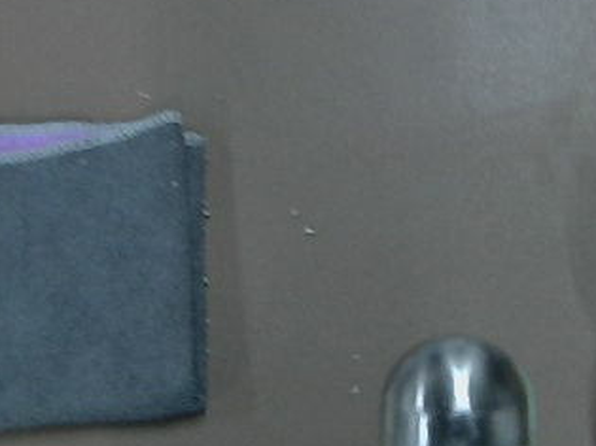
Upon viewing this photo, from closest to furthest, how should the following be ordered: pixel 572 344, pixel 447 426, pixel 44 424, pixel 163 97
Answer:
pixel 447 426, pixel 572 344, pixel 44 424, pixel 163 97

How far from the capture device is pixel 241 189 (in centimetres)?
38.3

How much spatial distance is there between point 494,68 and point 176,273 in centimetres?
16.1

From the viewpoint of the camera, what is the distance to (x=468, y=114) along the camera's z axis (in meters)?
0.371

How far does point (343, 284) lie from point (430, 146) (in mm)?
70

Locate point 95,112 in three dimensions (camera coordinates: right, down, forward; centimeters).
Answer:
(-9.1, -5.0, 40.2)

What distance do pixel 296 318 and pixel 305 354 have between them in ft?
0.050

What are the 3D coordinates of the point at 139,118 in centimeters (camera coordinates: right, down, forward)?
(-7.1, -4.7, 39.8)

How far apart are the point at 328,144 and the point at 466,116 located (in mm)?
61

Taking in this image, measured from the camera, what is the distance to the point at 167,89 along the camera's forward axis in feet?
1.306

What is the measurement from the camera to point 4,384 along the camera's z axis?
0.372 meters

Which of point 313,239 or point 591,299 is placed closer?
point 591,299

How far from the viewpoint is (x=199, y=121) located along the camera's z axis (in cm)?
39.3

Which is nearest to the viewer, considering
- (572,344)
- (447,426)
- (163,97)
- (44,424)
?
(447,426)

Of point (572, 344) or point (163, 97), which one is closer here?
point (572, 344)

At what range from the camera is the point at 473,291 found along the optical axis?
0.357 meters

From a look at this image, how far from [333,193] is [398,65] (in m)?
0.064

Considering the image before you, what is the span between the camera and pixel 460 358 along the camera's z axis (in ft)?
0.377

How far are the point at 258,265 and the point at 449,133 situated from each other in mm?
99

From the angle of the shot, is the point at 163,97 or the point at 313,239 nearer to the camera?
the point at 313,239

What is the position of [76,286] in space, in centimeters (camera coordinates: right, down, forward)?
(-9.1, 2.6, 37.7)

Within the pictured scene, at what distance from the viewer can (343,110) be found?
38.2 centimetres

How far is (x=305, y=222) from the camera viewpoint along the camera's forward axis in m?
0.375
